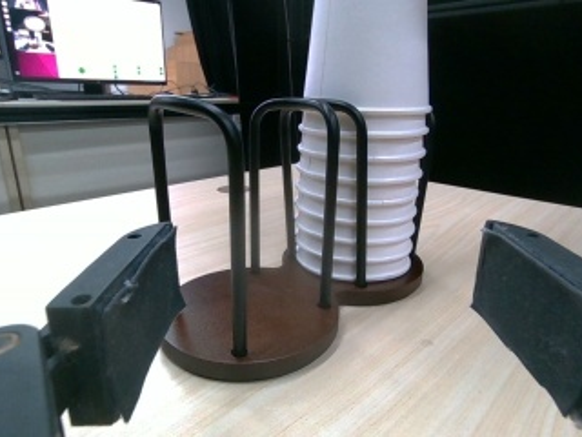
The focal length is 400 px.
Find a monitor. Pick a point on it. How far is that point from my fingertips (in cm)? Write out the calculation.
Where the fingertips would meet: pixel (323, 245), depth: about 11.4 cm
Monitor: pixel (84, 40), depth: about 157.7 cm
Forward = object depth - fingertip depth = 157.7 - 11.4 = 146.3 cm
Right of the fingertips: about -83.5 cm
Down from the fingertips: about -72.4 cm
Straight-line distance = sqrt(forward^2 + right^2 + down^2) = sqrt(146.3^2 + (-83.5)^2 + (-72.4)^2) = 183.4 cm
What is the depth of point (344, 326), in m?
0.238
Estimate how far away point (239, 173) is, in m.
0.160
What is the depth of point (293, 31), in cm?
132.7
